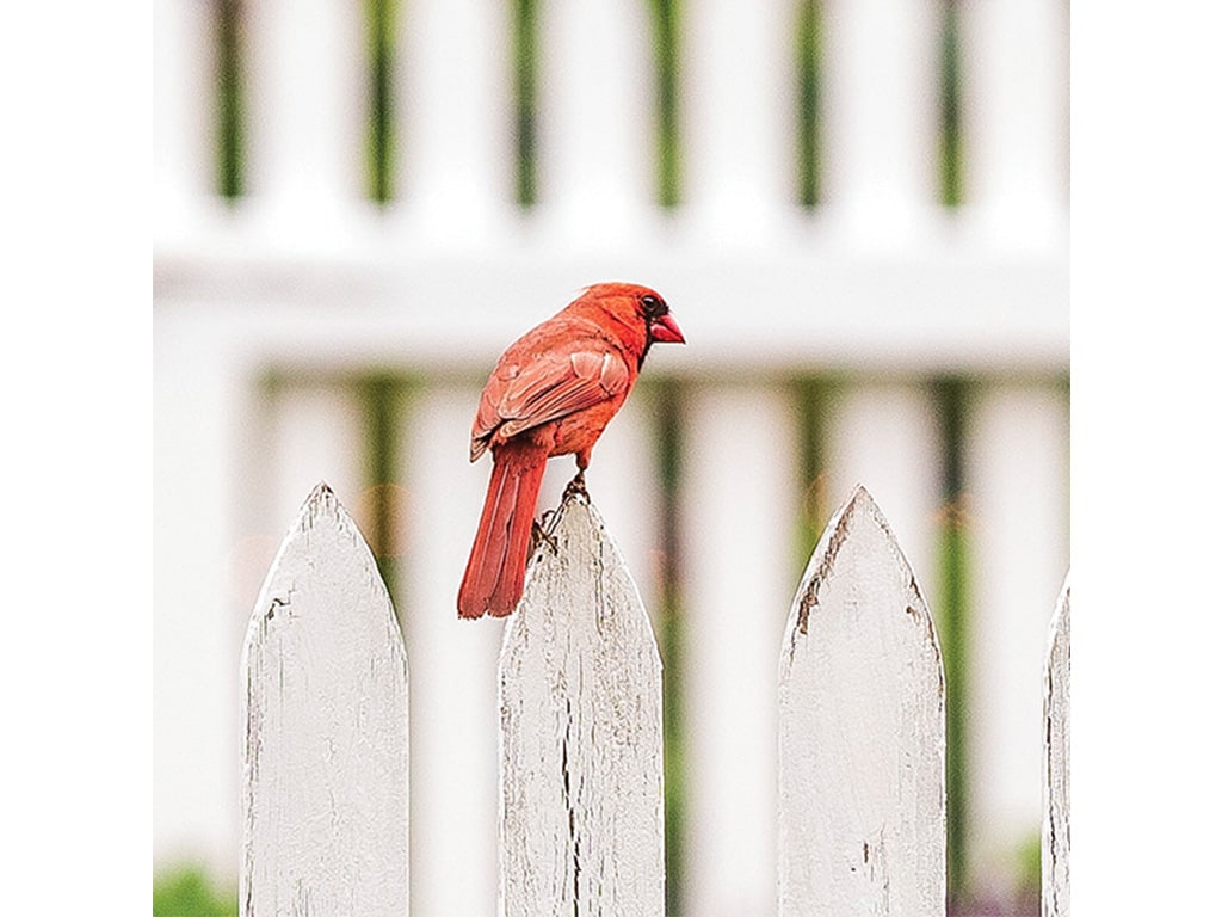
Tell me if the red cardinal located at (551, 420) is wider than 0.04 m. Yes.
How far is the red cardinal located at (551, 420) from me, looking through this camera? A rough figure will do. 1.18 m.
